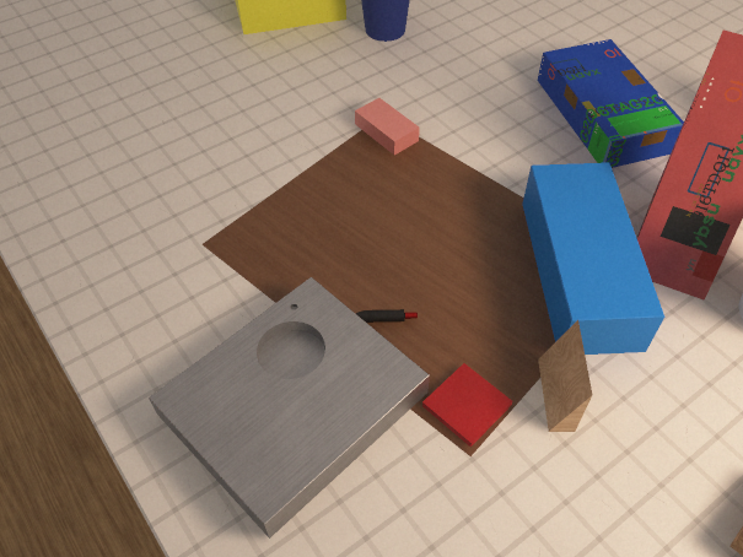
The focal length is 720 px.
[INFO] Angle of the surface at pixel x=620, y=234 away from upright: 90°
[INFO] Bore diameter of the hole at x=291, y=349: 5 cm
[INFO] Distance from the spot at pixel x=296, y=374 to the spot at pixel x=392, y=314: 10 cm
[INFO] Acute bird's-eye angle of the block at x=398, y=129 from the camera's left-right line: 50°
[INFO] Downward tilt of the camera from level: 52°
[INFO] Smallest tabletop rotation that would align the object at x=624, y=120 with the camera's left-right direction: 73°
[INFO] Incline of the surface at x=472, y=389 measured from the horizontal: 0°
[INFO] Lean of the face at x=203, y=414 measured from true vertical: 90°
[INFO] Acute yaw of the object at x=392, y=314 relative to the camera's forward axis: 90°
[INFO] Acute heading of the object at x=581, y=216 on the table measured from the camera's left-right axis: 87°
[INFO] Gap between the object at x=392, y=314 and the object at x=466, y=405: 6 cm
